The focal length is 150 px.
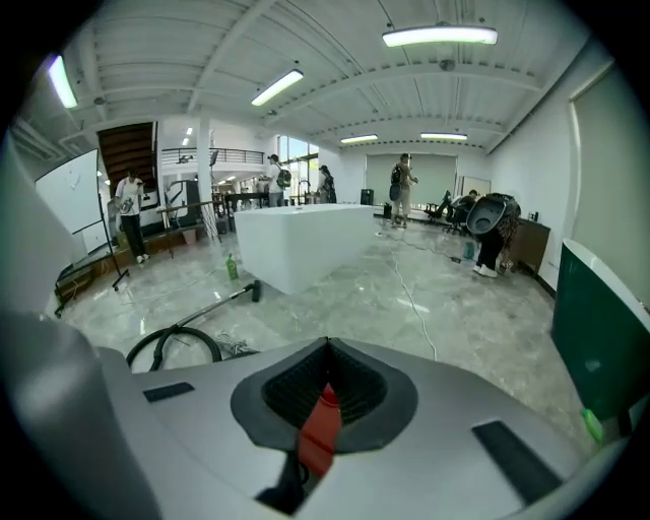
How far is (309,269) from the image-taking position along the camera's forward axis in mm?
1159

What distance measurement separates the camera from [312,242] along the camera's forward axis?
1084 millimetres

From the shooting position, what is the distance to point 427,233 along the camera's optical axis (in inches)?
132.08

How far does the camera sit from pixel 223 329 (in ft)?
2.541

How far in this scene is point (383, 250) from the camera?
2.063 metres

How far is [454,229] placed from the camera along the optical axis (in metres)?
3.523

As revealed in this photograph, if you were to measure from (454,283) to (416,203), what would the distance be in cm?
474.5

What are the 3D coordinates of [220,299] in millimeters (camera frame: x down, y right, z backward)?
(286, -852, -1057)

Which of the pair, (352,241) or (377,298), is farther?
(352,241)

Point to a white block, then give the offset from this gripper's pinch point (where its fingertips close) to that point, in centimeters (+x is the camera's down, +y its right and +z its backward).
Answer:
(306, 245), offset (-17.4, -14.7, -93.9)

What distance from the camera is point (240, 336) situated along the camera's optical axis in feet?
2.434

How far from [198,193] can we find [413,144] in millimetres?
6455

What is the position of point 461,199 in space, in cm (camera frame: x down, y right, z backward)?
(-165.5, 346.3, -310.7)

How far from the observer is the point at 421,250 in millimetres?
2133

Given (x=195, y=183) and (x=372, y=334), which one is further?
(x=195, y=183)

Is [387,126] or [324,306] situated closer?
[324,306]

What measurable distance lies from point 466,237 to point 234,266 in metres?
4.898

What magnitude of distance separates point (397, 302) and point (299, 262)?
762 mm
